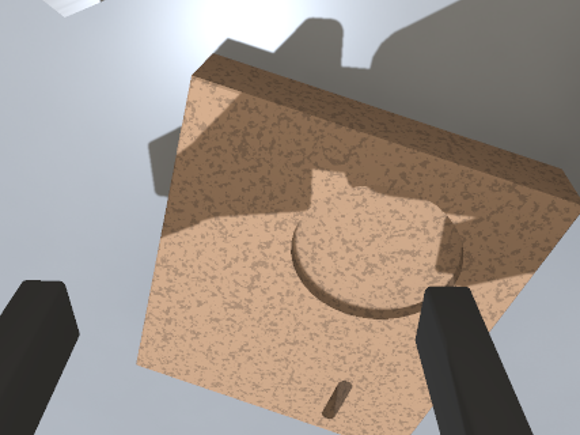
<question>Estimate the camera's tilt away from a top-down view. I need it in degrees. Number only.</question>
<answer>36</answer>
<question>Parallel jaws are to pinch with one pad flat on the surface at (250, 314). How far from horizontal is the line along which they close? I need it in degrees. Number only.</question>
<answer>90</answer>
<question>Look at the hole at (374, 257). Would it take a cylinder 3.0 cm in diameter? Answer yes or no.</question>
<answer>Yes</answer>
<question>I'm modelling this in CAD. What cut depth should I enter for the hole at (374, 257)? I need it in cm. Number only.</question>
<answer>0.4</answer>
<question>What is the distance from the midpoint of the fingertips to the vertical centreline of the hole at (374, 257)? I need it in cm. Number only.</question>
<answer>3.0</answer>
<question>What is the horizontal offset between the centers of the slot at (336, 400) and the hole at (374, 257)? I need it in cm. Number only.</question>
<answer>6.3</answer>
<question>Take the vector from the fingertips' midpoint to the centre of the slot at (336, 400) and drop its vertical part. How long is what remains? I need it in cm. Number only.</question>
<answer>6.6</answer>
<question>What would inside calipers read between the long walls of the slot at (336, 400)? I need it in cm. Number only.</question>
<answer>0.5</answer>
